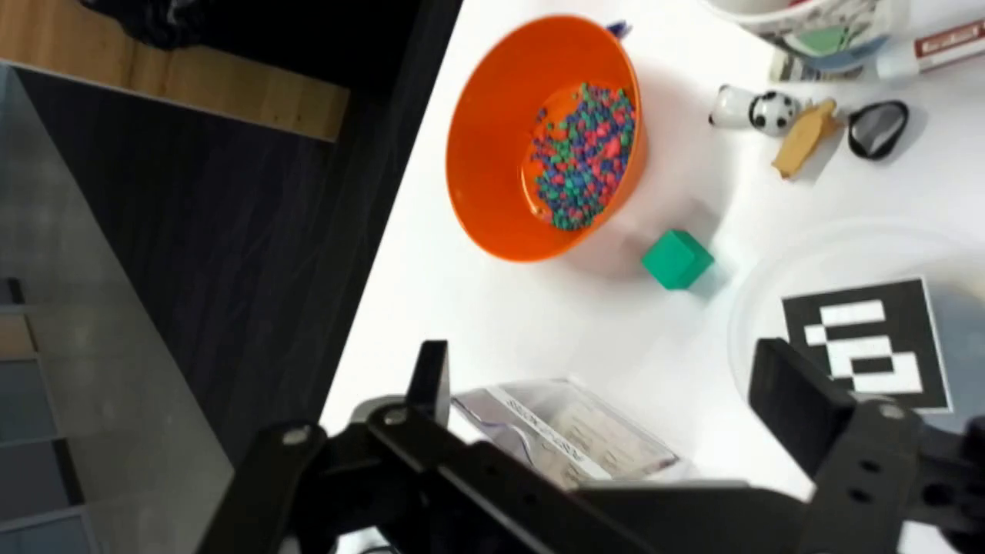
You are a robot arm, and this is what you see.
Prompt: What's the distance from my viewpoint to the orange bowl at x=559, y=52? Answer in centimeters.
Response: ~41.7 cm.

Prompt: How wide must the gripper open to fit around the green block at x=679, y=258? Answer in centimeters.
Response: ~3.5 cm.

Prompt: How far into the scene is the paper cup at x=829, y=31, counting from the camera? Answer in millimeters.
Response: ~263 mm.

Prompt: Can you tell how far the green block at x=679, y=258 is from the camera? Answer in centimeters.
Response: ~36.2 cm.

